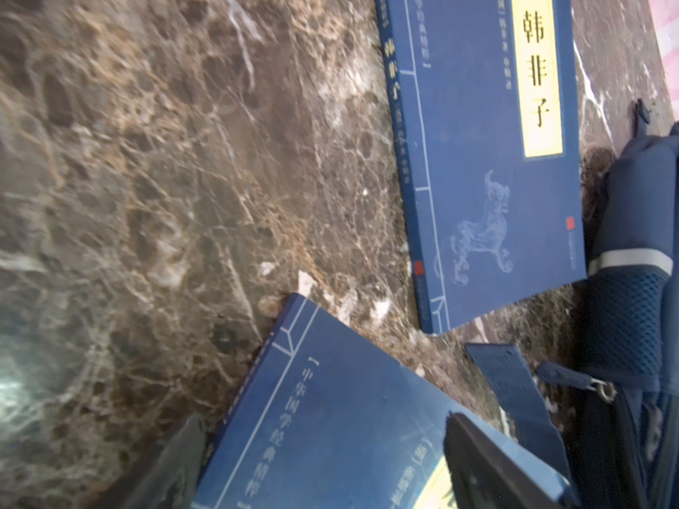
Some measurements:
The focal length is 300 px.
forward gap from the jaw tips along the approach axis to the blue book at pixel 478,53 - 0.120 meters
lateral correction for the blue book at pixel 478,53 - right
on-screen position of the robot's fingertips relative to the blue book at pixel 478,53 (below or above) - below
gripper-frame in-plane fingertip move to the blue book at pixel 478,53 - right 0.084 meters, up 0.108 meters
